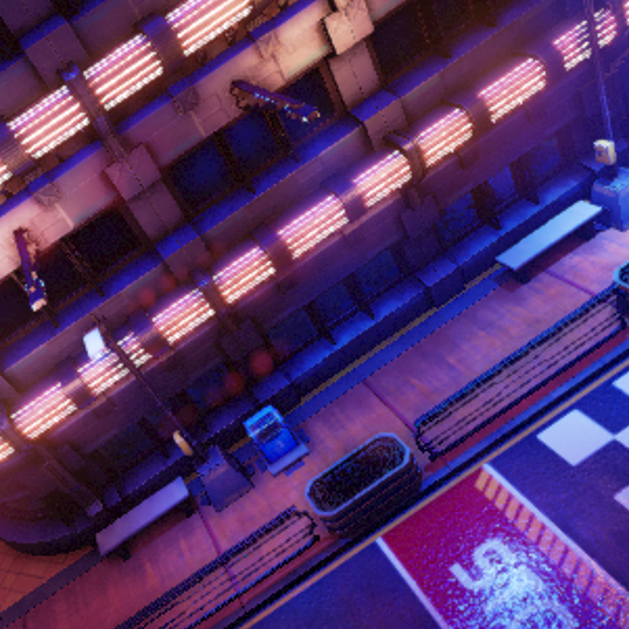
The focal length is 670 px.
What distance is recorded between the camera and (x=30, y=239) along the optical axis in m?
12.0

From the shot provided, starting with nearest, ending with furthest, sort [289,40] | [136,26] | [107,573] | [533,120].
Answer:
[136,26]
[289,40]
[107,573]
[533,120]

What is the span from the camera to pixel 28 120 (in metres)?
10.5

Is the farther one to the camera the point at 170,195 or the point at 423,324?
the point at 423,324

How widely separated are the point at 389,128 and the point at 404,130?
37 cm

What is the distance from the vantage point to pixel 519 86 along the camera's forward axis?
48.7 feet

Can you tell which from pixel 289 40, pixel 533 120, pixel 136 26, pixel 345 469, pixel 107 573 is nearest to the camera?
pixel 136 26

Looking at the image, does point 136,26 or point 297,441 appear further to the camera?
point 297,441

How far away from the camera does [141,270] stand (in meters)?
13.6

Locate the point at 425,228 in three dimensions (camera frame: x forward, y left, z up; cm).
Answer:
(1628, -240, 198)

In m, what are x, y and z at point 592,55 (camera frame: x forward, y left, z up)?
(15.12, -5.51, 5.32)

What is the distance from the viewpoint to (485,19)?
1527cm

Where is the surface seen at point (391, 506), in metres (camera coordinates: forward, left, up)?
(13.88, -1.42, -3.88)

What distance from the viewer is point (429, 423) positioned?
49.5 ft

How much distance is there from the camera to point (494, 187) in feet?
58.5

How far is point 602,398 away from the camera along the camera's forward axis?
14.3 meters

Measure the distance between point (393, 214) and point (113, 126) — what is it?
690 centimetres

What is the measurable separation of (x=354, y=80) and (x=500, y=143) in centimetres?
402

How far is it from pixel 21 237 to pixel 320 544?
27.8 feet

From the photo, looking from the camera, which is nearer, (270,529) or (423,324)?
(270,529)

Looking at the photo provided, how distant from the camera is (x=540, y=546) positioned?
1254cm

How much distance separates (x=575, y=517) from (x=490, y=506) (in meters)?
1.43

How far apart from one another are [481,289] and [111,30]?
1067cm
